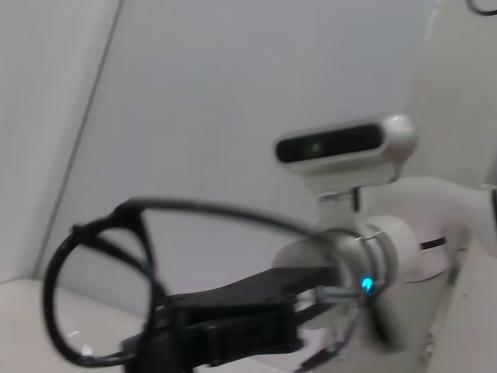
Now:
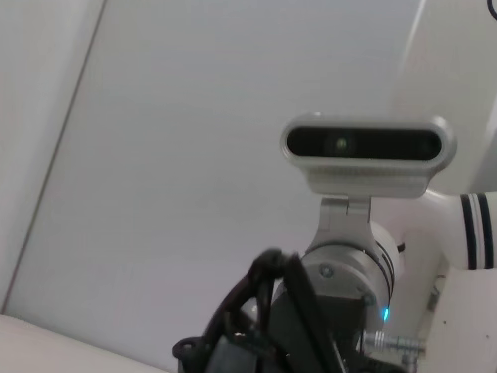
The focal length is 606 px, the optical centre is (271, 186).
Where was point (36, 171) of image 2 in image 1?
[64, 143]
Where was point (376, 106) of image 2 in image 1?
[398, 78]
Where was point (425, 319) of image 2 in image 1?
[445, 293]
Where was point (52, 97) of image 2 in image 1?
[78, 70]
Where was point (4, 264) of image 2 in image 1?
[35, 233]
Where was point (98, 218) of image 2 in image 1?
[124, 189]
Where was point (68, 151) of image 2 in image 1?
[94, 123]
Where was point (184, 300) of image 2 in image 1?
[207, 269]
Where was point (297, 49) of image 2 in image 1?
[320, 21]
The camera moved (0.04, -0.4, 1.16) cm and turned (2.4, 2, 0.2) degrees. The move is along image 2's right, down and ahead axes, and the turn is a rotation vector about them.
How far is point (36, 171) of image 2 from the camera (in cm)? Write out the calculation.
In image 1: (64, 143)
Lens distortion: small
With the camera's turn undone = (64, 143) rotated by (-2.4, -2, -0.2) degrees = (40, 169)
Shift in x = 40 - 36 = 4 px, too small to triangulate
Estimated depth ≈ 77.0 cm
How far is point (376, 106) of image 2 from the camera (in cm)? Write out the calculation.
In image 1: (398, 78)
Lens distortion: small
With the camera's turn undone = (398, 78) rotated by (-2.4, -2, -0.2) degrees = (375, 104)
Shift in y = 104 - 106 = -2 px, too small to triangulate
Estimated depth ≈ 75.2 cm
